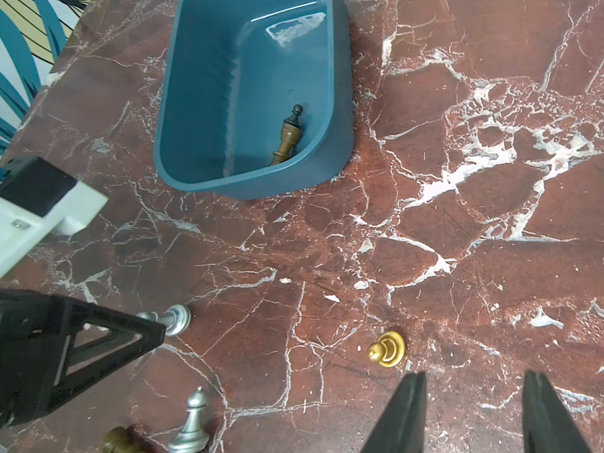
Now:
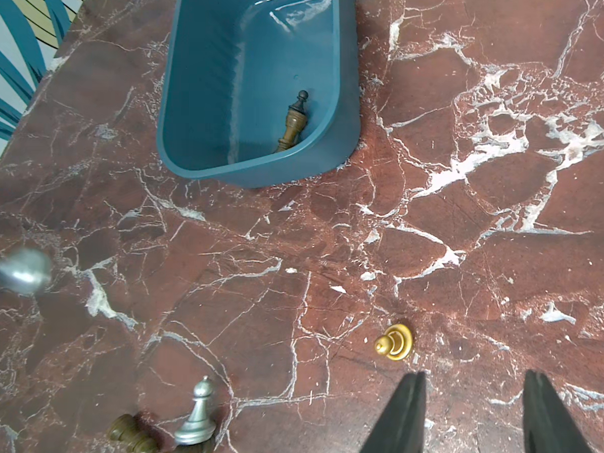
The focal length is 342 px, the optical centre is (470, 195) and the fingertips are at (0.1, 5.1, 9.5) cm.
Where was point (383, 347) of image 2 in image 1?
[376, 354]
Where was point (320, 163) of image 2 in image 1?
[314, 175]
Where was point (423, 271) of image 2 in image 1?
[415, 279]
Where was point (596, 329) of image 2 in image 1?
[582, 333]
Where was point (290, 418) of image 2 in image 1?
[284, 427]
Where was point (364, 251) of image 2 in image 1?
[357, 260]
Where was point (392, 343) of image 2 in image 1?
[385, 350]
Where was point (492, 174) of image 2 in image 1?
[481, 184]
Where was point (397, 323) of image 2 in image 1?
[390, 331]
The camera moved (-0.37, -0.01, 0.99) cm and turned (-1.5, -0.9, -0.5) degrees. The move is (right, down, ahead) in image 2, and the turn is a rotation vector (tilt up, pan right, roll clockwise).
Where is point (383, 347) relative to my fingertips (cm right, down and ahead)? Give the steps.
In image 1: (376, 354)
Lens distortion: small
With the camera's turn undone = (376, 354) rotated by (1.5, 0.9, 0.5) degrees = (381, 342)
Parallax in y = 342 − 347 = -5 px, too small to triangulate
Depth ≈ 23.8 cm
Right of the camera ≈ -6.1 cm
Down from the camera ≈ 9.9 cm
Offset = (right, down, depth) − fingertips = (-6.1, 9.9, 23.8) − (0.1, 5.1, 9.5) = (-6.2, 4.8, 14.3) cm
Would closing now pinch that exact spot? no
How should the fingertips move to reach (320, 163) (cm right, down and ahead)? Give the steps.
In image 1: (314, 175)
Lens distortion: small
With the camera's turn undone = (314, 175) rotated by (1.5, 0.9, 0.5) degrees = (320, 165)
Parallax in y = 165 − 163 = 2 px, too small to triangulate
Depth ≈ 29.5 cm
Right of the camera ≈ -13.0 cm
Down from the camera ≈ -2.6 cm
Offset = (right, down, depth) − fingertips = (-13.0, -2.6, 29.5) − (0.1, 5.1, 9.5) = (-13.1, -7.7, 20.0) cm
Would closing now pinch that exact spot? no
